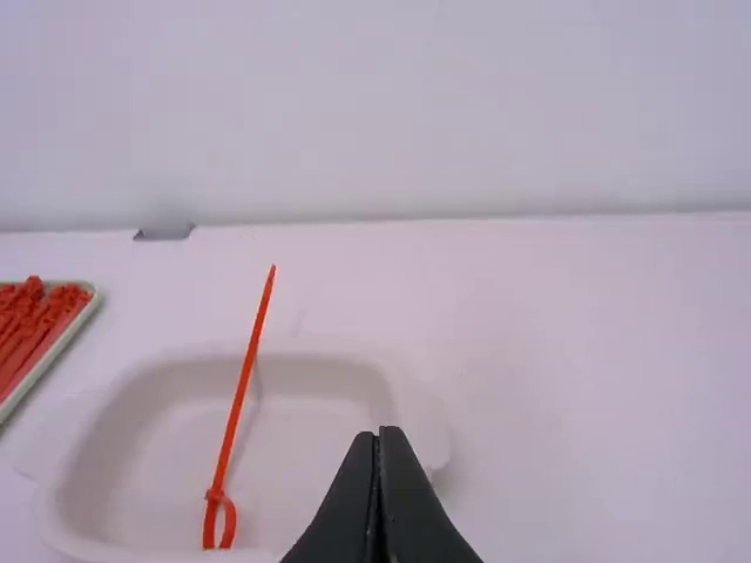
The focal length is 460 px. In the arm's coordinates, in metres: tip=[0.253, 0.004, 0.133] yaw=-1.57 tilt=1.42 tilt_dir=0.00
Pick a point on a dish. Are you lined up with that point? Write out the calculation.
Dish: pixel (425, 413)
Spot straight below the gripper: below the image
Gap right in the image: about 0.026 m
Gap up in the image: about 0.131 m
Image right, in the arm's axes = (cos(yaw), sin(yaw)) = (cos(-1.57), sin(-1.57)) = (0.001, -1.000)
Image up, in the arm's axes = (-sin(yaw), cos(yaw)) = (1.000, 0.001)
Move = gap right * image right + gap up * image up = 0.026 * (0.001, -1.000) + 0.131 * (1.000, 0.001) = (0.131, -0.026) m
Goal = tip + move = (0.253, 0.004) + (0.131, -0.026) = (0.384, -0.022) m
Distance to move = sqrt(0.131^2 + (-0.026)^2) = 0.134 m
Lined up (within 0.02 m)? 0.134 >= 0.02, so no
